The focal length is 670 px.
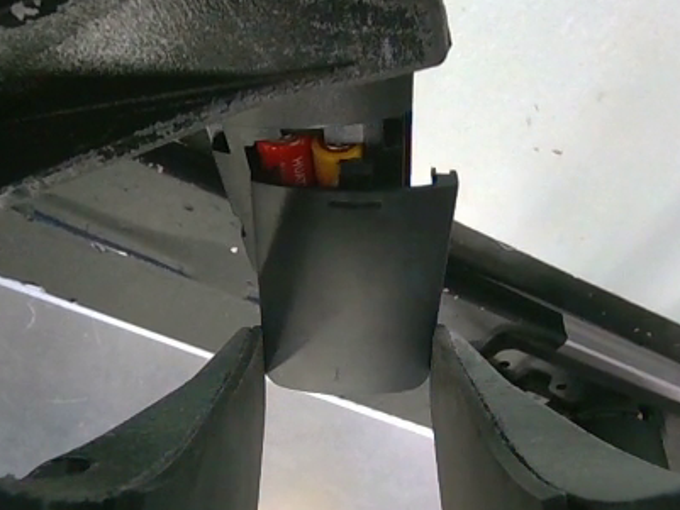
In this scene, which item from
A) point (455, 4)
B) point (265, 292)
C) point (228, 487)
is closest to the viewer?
point (228, 487)

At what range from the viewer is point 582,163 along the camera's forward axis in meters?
0.283

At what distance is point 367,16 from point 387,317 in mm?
74

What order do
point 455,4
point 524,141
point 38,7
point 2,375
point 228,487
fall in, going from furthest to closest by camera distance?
point 2,375
point 524,141
point 455,4
point 228,487
point 38,7

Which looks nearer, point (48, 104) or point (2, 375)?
point (48, 104)

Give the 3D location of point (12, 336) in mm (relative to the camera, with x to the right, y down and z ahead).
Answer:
(-203, 51, 413)

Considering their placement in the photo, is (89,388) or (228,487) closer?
(228,487)

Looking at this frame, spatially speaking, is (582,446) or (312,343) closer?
(582,446)

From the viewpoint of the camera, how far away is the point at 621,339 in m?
0.380

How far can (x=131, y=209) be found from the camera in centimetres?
32.5

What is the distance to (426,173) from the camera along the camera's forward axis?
29.6 centimetres

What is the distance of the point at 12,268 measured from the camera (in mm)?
364

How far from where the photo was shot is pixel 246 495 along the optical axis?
108mm

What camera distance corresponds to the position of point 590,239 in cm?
31.4

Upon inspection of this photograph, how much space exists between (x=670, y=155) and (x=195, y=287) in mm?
240

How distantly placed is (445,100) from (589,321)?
0.572 ft

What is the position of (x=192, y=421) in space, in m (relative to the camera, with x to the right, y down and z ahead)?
(-0.020, 0.022, 0.090)

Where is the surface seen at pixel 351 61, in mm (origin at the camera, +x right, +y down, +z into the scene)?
(2, -25, 85)

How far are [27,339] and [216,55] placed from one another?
38.4 centimetres

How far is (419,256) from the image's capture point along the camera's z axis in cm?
13.4

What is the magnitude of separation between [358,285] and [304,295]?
1.1cm

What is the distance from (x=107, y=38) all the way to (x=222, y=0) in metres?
0.015

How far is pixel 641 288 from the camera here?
1.098ft
